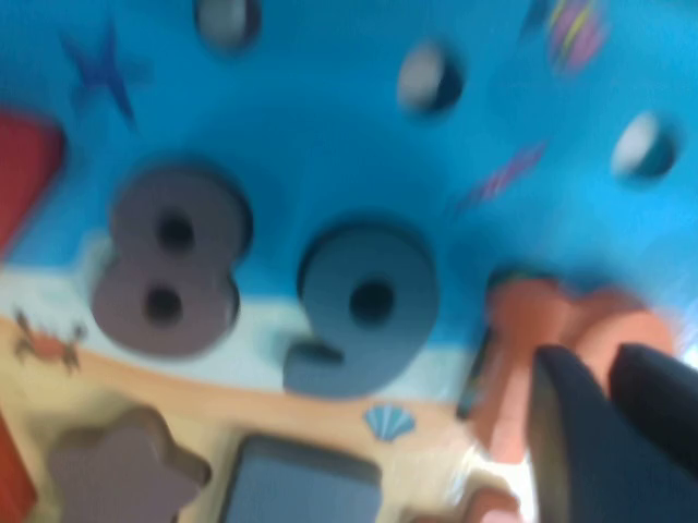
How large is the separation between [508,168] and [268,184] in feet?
0.161

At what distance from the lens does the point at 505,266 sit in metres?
0.142

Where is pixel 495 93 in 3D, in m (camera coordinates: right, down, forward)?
(0.030, -0.035, 0.130)

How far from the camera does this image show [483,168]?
0.135m

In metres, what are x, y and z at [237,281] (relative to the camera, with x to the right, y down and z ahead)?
(-0.022, 0.003, 0.142)

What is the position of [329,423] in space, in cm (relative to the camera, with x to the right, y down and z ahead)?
(-0.2, 3.6, 15.5)

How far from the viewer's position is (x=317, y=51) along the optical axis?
126 mm

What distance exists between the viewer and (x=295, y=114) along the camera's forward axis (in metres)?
0.130

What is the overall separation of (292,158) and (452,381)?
63mm

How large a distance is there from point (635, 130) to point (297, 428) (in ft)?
0.321

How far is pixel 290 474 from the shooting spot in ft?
0.496

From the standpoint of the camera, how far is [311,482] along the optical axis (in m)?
0.152

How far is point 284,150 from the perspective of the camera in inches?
5.21

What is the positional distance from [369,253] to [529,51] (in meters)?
0.049

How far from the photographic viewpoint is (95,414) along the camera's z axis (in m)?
0.152

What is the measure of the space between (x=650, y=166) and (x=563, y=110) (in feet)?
0.076

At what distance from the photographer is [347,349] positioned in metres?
0.141

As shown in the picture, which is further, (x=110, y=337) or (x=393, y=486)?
(x=393, y=486)

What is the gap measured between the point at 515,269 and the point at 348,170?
0.042 m

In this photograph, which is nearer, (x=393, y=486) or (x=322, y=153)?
(x=322, y=153)
